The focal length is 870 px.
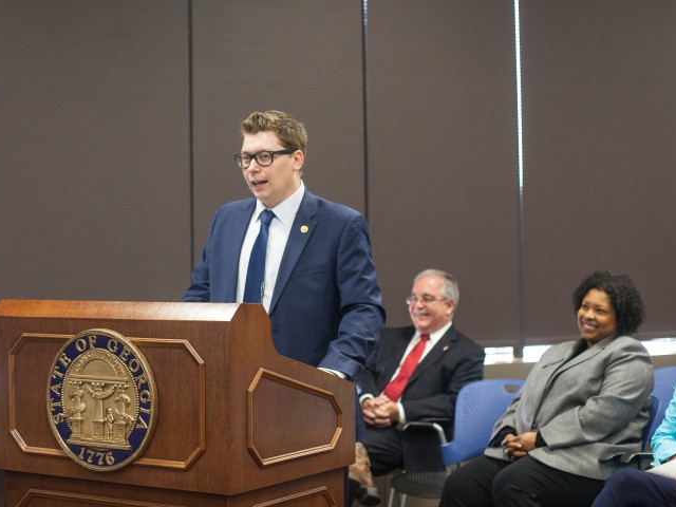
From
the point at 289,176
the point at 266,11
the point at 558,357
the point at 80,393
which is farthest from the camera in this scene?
the point at 266,11

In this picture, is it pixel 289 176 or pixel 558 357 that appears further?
pixel 558 357

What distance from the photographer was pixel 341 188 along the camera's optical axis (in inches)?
193

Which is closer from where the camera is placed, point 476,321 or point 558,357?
point 558,357

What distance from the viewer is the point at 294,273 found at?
8.07 ft

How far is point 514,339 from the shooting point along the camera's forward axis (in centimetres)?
527

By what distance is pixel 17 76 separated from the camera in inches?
168

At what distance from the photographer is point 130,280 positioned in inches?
175

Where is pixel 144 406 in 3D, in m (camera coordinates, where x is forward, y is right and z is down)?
(1.89, -0.42, 0.33)

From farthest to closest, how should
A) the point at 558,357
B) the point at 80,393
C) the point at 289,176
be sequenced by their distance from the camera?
1. the point at 558,357
2. the point at 289,176
3. the point at 80,393

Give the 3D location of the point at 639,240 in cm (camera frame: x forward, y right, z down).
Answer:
(561, 195, -9)

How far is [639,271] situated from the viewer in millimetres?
5601

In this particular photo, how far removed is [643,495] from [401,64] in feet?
9.34

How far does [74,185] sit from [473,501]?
7.98 ft

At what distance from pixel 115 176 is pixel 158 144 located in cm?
28

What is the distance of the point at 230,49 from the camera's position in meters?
4.68

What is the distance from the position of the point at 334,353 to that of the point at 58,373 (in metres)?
0.71

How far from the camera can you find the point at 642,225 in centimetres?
562

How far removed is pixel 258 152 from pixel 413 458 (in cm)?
230

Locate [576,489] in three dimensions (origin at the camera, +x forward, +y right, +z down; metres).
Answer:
(3.53, 0.97, 0.96)

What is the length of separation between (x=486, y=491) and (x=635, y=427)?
2.27ft

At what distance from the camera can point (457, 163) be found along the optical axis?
17.0ft
